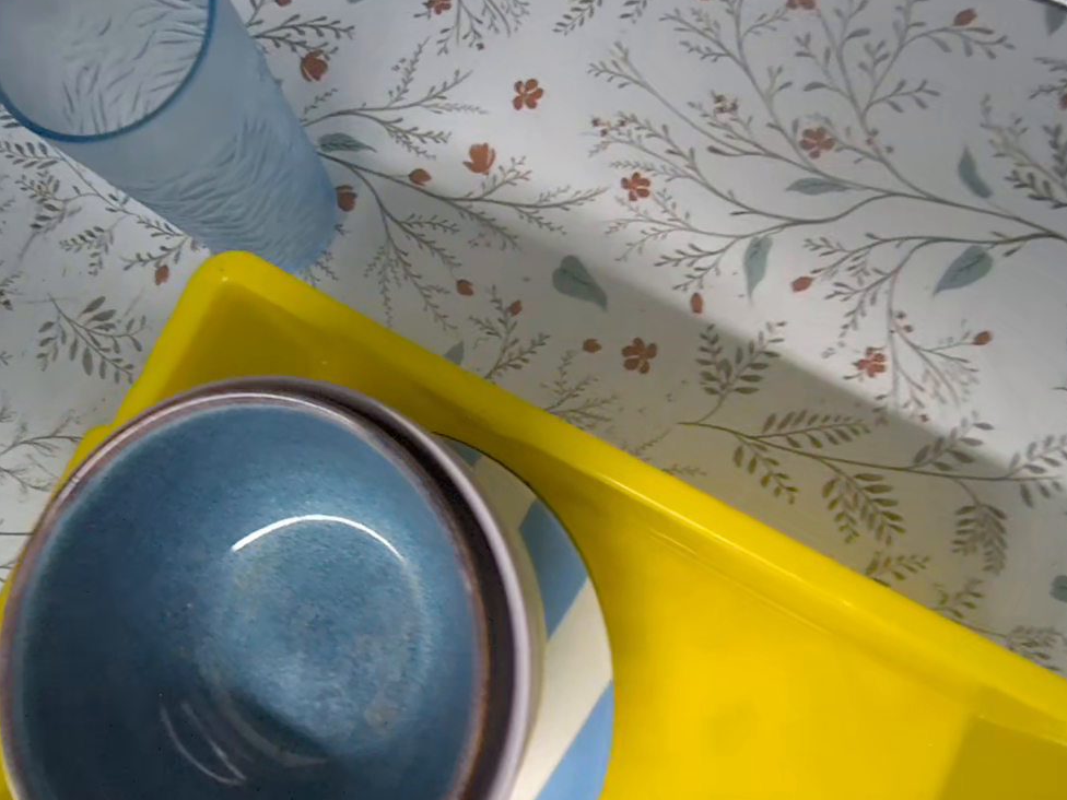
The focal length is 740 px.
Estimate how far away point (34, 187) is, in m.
0.400
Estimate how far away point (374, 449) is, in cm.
20.1
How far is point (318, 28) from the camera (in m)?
0.397
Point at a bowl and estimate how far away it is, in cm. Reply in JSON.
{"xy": [266, 661], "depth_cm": 25.6}
